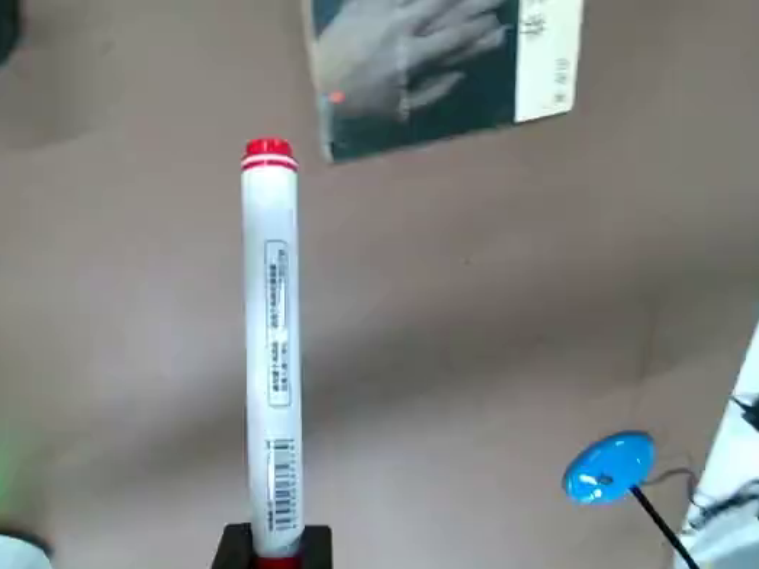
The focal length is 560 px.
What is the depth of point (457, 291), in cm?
57.5
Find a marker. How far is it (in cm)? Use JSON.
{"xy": [270, 166], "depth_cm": 15.3}
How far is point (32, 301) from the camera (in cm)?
48.0
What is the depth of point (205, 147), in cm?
43.7
